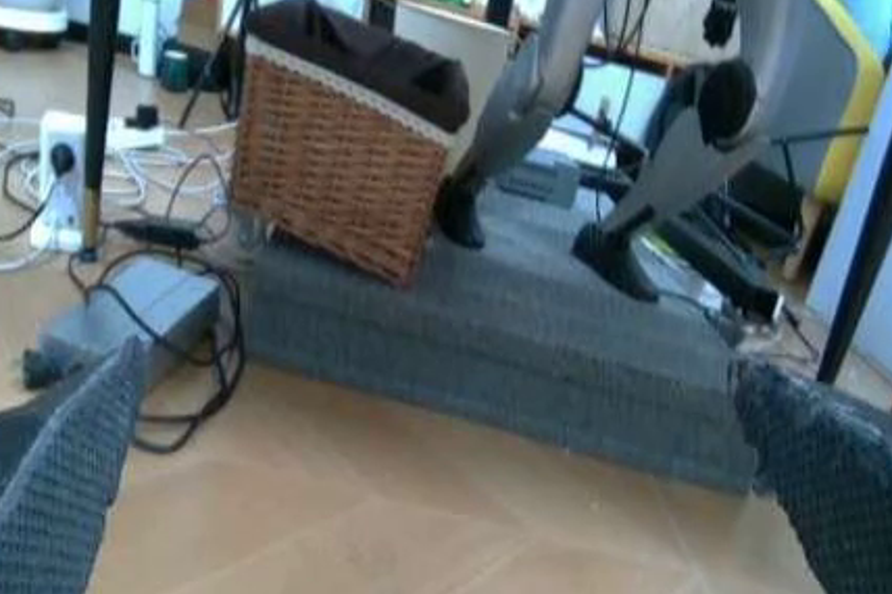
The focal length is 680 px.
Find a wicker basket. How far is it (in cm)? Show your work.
Position in the image: (338, 165)
Edge pixels: (242, 120), (430, 210)
Size in pixels = sqrt((430 - 242)**2 + (210 - 120)**2) = 208 px
True size ~ 28.2 cm
Depth = focal length * true size / size in pixels = 680 * 28.2 / 208 = 92.2 cm
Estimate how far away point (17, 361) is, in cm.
85.6
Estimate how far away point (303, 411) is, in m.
0.90
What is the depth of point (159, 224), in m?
1.23
